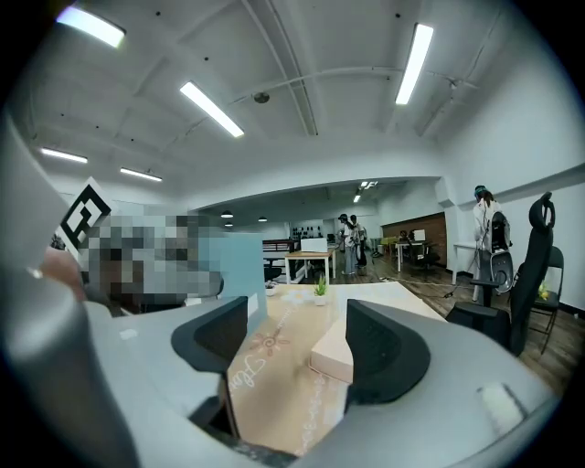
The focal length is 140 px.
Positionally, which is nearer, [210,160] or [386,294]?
[386,294]

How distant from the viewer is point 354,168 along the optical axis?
2.508m

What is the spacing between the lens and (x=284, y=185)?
2934 millimetres

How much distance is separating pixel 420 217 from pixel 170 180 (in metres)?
8.237

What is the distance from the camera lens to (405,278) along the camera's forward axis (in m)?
2.408

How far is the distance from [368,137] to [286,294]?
130.87 inches

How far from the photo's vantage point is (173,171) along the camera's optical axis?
368.2cm

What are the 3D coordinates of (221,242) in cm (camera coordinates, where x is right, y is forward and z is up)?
(-18.1, 32.1, -2.5)

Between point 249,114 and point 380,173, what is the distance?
2.902 m

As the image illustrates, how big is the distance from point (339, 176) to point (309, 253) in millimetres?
1631

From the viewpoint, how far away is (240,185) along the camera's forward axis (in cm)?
328.8

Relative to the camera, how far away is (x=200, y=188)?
380.0 centimetres

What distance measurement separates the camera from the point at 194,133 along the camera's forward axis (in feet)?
8.133

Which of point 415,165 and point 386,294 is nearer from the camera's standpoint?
point 386,294

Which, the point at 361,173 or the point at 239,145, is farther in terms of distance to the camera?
the point at 239,145

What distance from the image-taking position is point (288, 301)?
23.72 inches

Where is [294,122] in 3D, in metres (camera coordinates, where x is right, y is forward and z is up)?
(0.005, 2.520, 2.382)

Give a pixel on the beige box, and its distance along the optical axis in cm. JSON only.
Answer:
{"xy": [334, 352], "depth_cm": 22.0}
